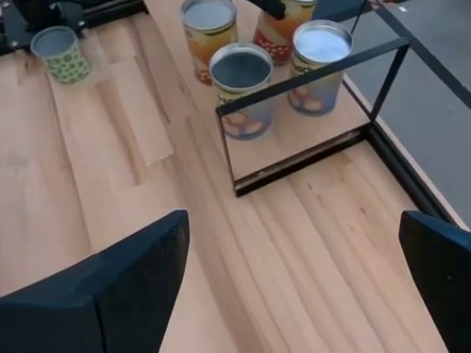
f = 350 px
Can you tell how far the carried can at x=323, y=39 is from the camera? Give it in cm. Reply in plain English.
The range from the camera to the carried can at x=323, y=39 is 39.2cm.
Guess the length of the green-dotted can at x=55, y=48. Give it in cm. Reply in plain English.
The real-world length of the green-dotted can at x=55, y=48 comes to approximately 8.4cm.
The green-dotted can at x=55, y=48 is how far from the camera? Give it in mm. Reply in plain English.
In camera coordinates, the green-dotted can at x=55, y=48 has a depth of 506mm.
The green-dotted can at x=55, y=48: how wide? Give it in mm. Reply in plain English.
The green-dotted can at x=55, y=48 is roughly 52mm across.
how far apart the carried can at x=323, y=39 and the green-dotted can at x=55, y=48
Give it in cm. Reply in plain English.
The green-dotted can at x=55, y=48 lies at a distance from the carried can at x=323, y=39 of about 39.5cm.
